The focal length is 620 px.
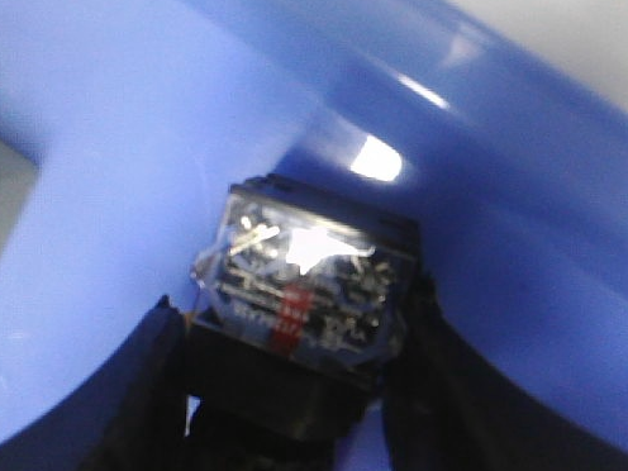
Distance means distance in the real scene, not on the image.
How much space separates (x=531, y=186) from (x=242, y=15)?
0.064m

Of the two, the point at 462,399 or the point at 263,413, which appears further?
the point at 263,413

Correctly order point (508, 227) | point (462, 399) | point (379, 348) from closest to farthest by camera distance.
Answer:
1. point (462, 399)
2. point (379, 348)
3. point (508, 227)

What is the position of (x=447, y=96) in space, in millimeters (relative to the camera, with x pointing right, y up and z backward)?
(22, 23, -103)

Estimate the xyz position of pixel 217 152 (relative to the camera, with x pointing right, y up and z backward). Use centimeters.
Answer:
(-2.2, 1.8, -13.7)

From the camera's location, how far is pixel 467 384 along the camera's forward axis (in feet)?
0.287

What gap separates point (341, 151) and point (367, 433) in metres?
0.062

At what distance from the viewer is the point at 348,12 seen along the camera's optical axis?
0.103 m

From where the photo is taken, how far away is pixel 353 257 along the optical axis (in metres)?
0.104

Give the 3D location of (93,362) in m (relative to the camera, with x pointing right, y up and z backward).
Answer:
(-0.056, -0.032, -0.157)

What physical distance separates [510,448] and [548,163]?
0.166ft

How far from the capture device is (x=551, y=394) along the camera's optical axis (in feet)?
0.443

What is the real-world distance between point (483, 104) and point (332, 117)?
0.127 feet

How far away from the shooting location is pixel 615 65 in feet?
0.396

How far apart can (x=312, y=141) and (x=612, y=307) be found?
70 millimetres

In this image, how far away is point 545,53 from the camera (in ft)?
0.400

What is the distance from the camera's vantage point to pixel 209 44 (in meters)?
0.133

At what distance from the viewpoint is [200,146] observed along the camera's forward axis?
0.137 meters

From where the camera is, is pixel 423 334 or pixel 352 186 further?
pixel 352 186

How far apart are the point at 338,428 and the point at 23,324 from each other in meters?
0.094

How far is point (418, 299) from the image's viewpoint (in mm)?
116

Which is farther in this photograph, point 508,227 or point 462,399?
point 508,227

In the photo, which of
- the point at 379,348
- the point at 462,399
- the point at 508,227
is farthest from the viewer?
the point at 508,227
